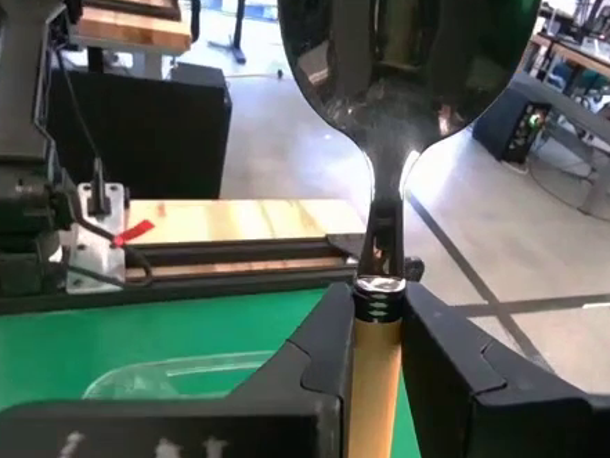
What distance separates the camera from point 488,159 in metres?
3.189

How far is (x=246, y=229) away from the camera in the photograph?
0.595 meters

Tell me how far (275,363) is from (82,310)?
1.436 feet

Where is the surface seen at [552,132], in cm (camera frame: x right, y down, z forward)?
(180.6, -70.7, 314.1)

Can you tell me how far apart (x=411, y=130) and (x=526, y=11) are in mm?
35

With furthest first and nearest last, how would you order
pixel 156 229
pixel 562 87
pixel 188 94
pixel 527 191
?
pixel 562 87 > pixel 527 191 > pixel 188 94 > pixel 156 229

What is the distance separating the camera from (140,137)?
1.395 m

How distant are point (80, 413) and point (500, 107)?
353.8 centimetres

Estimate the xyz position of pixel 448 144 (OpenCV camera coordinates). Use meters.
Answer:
(1.070, -0.627, 3.273)

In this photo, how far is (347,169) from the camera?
266.9 centimetres

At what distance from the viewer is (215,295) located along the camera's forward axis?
19.38 inches

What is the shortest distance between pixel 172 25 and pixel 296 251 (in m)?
1.068

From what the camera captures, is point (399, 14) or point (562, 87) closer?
point (399, 14)

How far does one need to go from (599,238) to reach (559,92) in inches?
43.70

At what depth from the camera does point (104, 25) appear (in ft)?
4.111

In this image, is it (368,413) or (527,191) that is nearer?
(368,413)

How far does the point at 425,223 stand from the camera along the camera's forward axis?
2.319 metres

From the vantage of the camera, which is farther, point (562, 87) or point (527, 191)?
point (562, 87)

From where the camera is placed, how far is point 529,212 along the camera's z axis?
8.659 ft

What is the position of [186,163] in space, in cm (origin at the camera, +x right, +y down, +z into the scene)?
(-38.3, -21.2, 150.4)

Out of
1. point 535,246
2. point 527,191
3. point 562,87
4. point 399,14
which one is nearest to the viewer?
point 399,14

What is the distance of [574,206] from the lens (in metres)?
2.831

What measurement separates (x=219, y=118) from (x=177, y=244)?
1.035 metres
